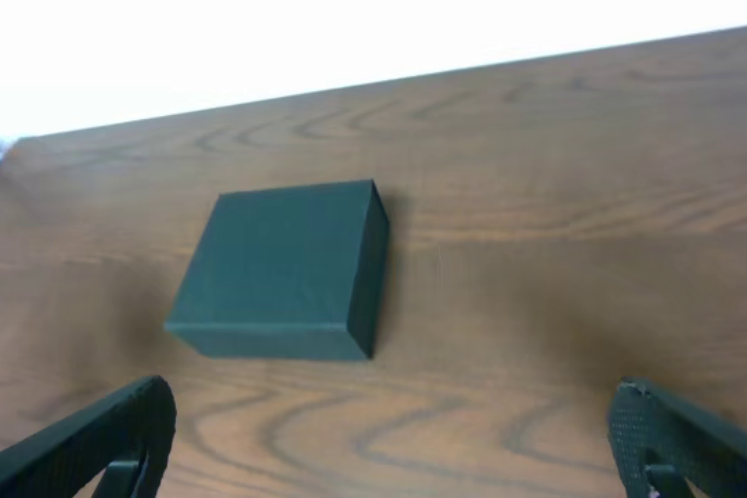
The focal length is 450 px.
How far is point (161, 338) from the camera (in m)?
0.552
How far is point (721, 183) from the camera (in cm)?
48.3
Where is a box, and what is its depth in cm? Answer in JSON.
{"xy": [277, 299], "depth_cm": 43.8}
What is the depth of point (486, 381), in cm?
42.5
